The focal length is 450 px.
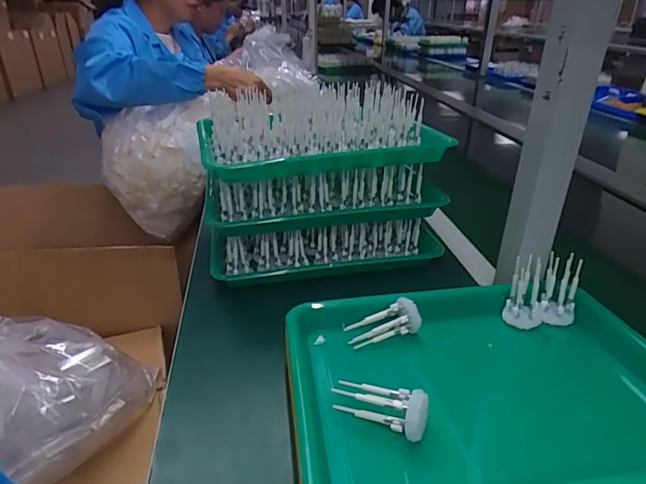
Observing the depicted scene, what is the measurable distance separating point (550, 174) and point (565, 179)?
0.017m

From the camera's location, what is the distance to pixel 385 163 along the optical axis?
57.7 cm

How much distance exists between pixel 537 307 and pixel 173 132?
2.553ft

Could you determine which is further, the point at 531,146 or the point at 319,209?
the point at 319,209

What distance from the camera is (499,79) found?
2.318m

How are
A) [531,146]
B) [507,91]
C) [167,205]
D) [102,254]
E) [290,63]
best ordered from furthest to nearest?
[507,91] → [290,63] → [167,205] → [102,254] → [531,146]

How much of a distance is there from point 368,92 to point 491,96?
2.167 meters

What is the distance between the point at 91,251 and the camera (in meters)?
0.831

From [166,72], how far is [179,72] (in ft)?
0.085

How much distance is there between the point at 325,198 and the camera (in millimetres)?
617

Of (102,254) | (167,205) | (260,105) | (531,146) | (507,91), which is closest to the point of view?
(531,146)

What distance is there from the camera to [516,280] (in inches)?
18.66

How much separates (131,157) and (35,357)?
0.503 m

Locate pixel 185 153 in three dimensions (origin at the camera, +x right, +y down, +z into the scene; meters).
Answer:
(-0.288, -0.185, 0.938)

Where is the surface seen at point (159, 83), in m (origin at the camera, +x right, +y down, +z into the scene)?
(-0.345, -0.336, 0.946)

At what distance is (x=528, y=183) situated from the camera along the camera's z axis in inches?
20.63

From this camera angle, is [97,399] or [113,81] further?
[113,81]

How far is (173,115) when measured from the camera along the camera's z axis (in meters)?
0.958

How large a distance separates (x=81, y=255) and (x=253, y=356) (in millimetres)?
511

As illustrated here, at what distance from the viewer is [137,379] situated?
67.2 centimetres

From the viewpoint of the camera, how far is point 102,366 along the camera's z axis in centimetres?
61.0

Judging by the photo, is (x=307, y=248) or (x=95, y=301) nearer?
(x=307, y=248)

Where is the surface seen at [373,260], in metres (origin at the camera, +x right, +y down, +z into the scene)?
(0.073, 0.027, 0.638)
